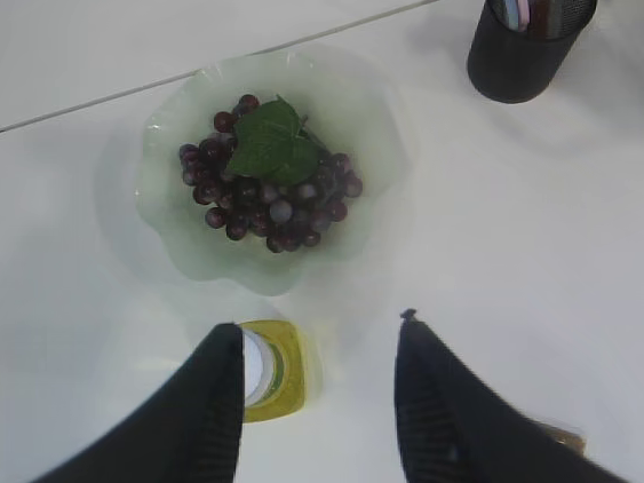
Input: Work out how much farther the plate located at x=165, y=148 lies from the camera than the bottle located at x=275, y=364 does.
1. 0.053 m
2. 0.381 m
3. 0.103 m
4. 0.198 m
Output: 4. 0.198 m
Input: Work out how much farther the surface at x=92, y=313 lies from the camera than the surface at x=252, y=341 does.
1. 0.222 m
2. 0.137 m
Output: 1. 0.222 m
